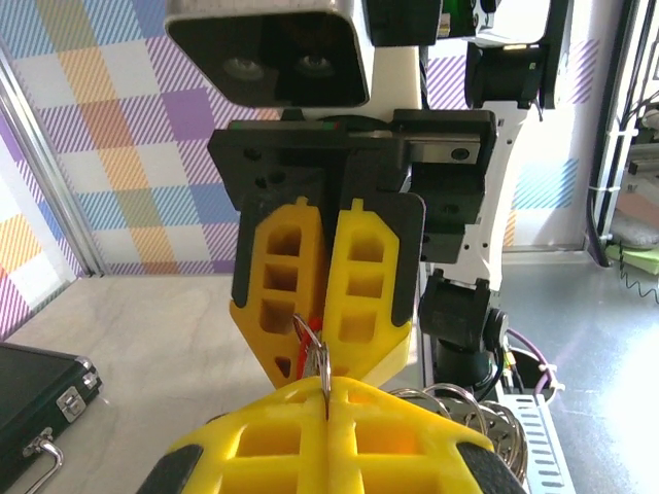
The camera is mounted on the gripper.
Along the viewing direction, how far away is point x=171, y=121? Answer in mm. roughly 746 mm
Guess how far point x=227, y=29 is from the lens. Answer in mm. roughly 88 mm
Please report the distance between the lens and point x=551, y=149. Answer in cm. roughly 65.3 cm
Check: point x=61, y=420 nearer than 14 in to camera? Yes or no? no
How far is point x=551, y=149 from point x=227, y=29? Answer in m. roughly 0.696 m
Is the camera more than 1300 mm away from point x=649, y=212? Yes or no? no
